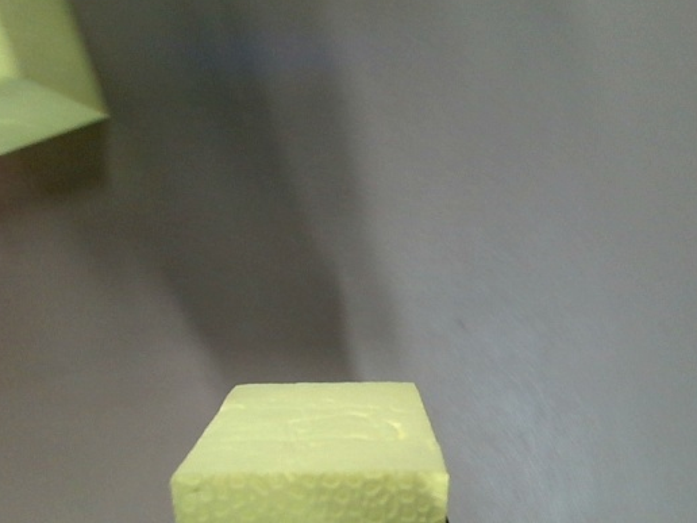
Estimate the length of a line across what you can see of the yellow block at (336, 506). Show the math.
True size ≈ 5.7 cm
Opposite edges: (174, 506), (446, 506)
Size in the image = 446 − 174 = 272 px
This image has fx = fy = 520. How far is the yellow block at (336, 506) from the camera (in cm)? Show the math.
Depth = focal length × true size ÷ size in the image = 520 × 5.7 ÷ 272 = 10.9 cm
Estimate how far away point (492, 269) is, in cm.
24.5
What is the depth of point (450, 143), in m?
0.24
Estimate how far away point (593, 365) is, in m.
0.25
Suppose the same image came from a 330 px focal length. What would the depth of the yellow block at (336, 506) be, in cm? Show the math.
Depth = focal length × true size ÷ size in the image = 330 × 5.7 ÷ 272 = 6.9 cm
